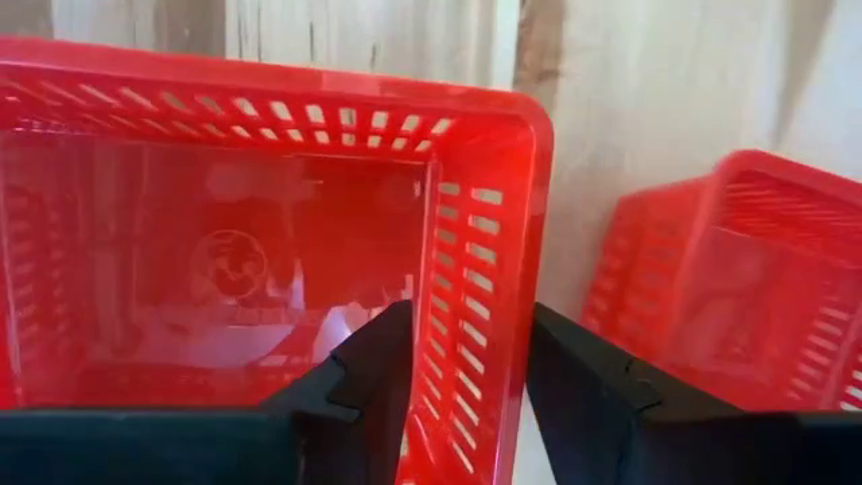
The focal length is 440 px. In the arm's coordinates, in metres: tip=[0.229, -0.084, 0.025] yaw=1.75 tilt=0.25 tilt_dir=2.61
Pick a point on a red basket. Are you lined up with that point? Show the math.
Red basket: pixel (240, 196)
Going straight down, the gripper lands at: (474, 322)
Gap right in the picture ≈ -0.064 m
Gap up in the picture ≈ 0.031 m
Picture right, in the arm's axes = (cos(yaw), sin(yaw)) = (cos(1.75), sin(1.75)) = (-0.178, 0.984)
Picture up, in the arm's axes = (-sin(yaw), cos(yaw)) = (-0.984, -0.178)
Move = gap right · picture right + gap up · picture up = -0.064 · (-0.178, 0.984) + 0.031 · (-0.984, -0.178) = (-0.019, -0.068) m
Goal = tip + move = (0.229, -0.084) + (-0.019, -0.068) = (0.210, -0.152) m
Length of the move = √((-0.019)² + (-0.068)²) = 0.071 m
Lined up (within 0.02 m)? 0.071 ≥ 0.02, so no
